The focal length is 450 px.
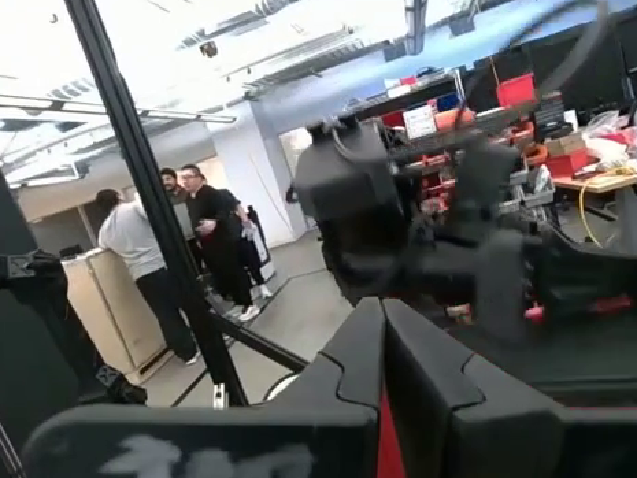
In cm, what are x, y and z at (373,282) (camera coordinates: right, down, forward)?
(3.8, 3.0, 30.4)

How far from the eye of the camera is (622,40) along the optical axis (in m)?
3.308

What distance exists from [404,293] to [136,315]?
2.580 metres

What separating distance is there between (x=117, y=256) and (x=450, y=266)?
2646mm

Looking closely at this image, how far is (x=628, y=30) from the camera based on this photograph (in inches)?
129.68

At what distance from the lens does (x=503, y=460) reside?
44 mm

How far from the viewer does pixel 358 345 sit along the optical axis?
0.252 feet

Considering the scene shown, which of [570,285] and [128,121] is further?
[128,121]

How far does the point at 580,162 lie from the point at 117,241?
253.3 cm

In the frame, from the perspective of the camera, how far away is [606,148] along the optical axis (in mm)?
2070

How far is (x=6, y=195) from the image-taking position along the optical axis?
2.130 m

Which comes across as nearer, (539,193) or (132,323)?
(539,193)

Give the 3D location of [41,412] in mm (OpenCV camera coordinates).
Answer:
(-1325, 834, 2155)

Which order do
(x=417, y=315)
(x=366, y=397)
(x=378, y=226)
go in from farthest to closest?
1. (x=378, y=226)
2. (x=417, y=315)
3. (x=366, y=397)

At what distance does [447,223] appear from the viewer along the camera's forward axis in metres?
0.297

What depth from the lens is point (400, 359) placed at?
81 mm

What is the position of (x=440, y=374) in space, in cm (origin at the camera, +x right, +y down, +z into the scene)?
(1.8, 2.0, 6.6)

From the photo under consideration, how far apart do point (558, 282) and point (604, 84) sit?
155.92 inches

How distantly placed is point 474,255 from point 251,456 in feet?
0.867

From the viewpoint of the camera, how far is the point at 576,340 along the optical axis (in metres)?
0.243

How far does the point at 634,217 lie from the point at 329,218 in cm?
239.6

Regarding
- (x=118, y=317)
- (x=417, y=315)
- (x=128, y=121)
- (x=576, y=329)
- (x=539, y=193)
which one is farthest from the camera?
(x=118, y=317)

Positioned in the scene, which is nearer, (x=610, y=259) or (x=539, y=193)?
(x=610, y=259)
